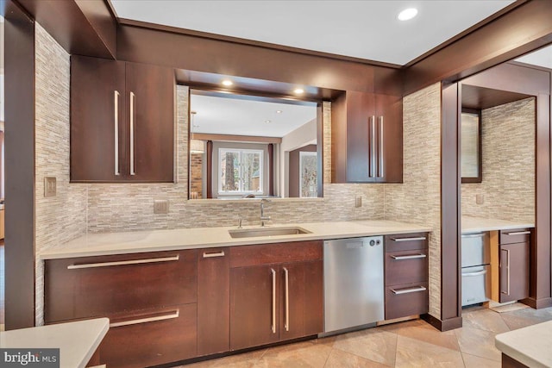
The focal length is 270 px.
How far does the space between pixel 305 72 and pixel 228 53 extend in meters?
0.67

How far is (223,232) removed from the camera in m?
2.20

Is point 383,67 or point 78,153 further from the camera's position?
point 383,67

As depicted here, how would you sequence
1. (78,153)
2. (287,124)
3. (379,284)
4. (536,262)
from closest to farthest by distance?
1. (78,153)
2. (379,284)
3. (536,262)
4. (287,124)

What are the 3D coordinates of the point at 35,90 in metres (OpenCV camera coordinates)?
(-1.32, -0.52, 1.46)

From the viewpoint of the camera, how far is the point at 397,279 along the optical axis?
2303 mm

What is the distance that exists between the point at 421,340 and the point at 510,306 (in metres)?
1.37

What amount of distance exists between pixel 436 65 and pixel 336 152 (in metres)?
1.11

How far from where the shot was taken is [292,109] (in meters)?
4.39

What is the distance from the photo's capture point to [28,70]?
1433 millimetres

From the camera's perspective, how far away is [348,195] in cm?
286

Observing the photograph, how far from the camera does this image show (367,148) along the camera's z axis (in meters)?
2.53

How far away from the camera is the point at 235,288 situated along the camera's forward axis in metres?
1.89

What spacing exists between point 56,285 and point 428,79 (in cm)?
315

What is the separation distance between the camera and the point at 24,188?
1431 mm

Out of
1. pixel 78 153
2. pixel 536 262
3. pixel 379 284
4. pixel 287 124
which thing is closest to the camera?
pixel 78 153

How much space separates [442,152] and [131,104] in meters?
2.49

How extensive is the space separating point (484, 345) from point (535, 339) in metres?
1.83

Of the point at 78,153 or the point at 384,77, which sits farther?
the point at 384,77

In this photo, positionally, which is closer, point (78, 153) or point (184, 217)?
point (78, 153)

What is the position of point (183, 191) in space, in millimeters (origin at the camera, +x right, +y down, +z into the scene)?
(-819, 69, 2342)

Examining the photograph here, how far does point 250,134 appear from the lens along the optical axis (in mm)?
6762

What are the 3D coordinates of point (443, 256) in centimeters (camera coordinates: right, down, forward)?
(144, 62, 228)
